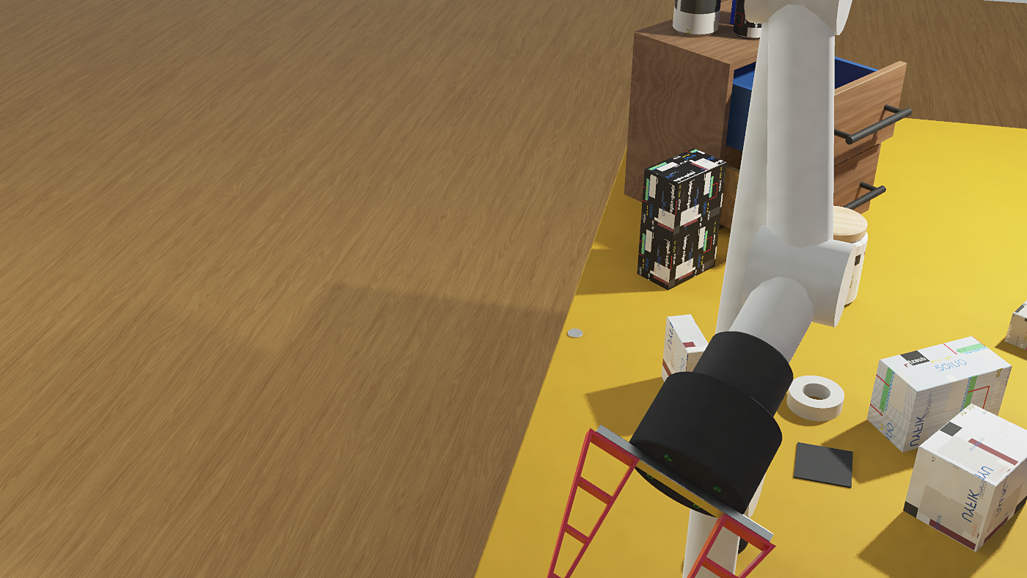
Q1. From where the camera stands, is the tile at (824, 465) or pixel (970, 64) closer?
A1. The tile at (824, 465)

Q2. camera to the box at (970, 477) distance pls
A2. 3.6 feet

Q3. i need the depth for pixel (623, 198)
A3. 5.8 feet

